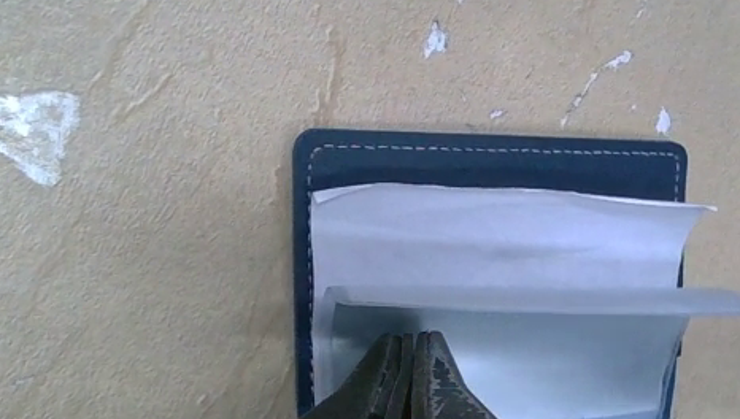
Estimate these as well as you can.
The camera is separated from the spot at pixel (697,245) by 0.186 meters.
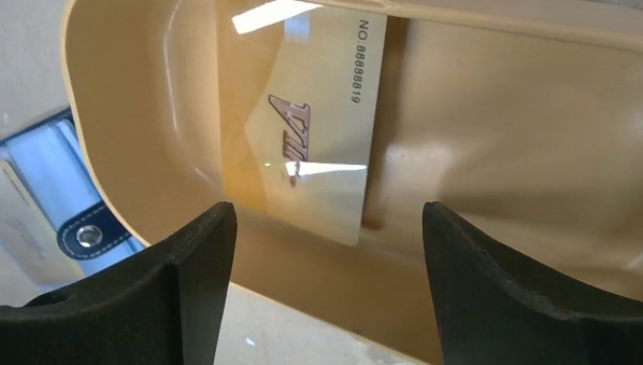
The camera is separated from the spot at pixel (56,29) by 0.208 meters.
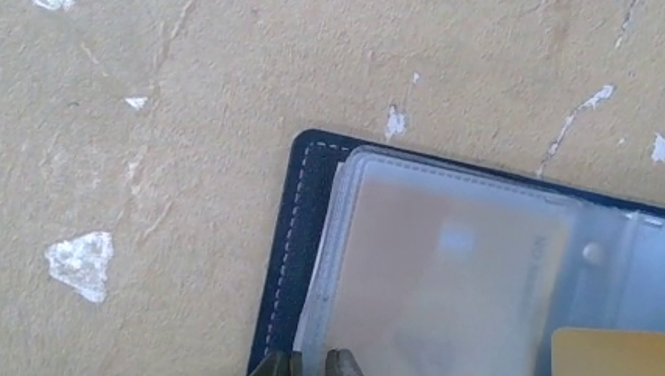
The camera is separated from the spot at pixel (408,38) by 0.172 meters.
